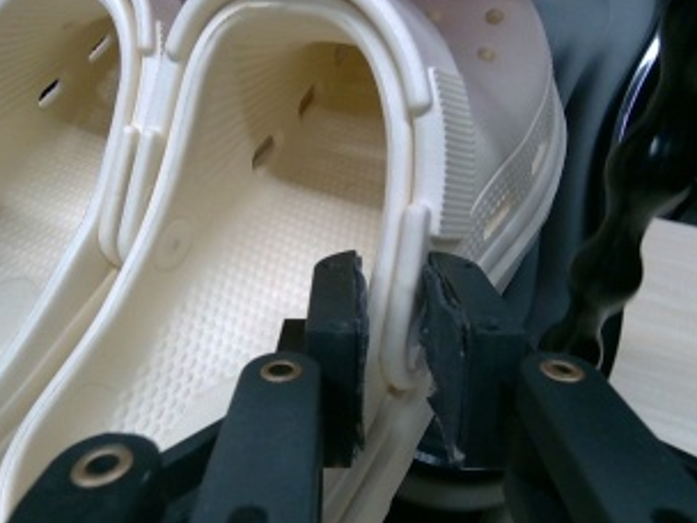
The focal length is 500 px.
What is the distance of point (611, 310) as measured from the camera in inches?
4.67

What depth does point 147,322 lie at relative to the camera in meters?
0.135

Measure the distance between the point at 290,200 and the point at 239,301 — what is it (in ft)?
0.135

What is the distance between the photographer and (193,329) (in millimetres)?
143

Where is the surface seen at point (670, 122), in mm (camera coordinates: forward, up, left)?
(91, 26, -60)

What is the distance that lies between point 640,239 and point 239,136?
0.390 feet

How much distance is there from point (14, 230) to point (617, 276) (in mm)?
192

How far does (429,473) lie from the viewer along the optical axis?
0.513 ft

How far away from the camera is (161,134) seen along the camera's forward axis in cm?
12.7

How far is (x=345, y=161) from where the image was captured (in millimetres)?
181

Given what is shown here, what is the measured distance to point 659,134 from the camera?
0.093m

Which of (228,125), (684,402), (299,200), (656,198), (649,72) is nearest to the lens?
(656,198)

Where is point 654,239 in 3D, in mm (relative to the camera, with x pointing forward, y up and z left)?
(423, 19, -262)

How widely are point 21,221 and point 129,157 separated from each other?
3.16 inches

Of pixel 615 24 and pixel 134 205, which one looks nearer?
pixel 134 205

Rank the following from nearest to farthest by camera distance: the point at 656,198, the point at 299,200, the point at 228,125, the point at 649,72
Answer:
the point at 656,198 < the point at 228,125 < the point at 299,200 < the point at 649,72

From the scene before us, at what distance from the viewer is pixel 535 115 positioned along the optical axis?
0.157m

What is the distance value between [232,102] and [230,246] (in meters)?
0.045

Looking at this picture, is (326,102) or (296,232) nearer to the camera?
(296,232)

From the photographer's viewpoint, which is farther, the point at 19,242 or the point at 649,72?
the point at 649,72

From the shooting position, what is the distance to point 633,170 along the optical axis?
0.099 meters

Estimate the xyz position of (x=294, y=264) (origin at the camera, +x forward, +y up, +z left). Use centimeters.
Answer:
(16.2, -0.1, 1.7)

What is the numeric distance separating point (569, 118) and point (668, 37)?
15.3 cm
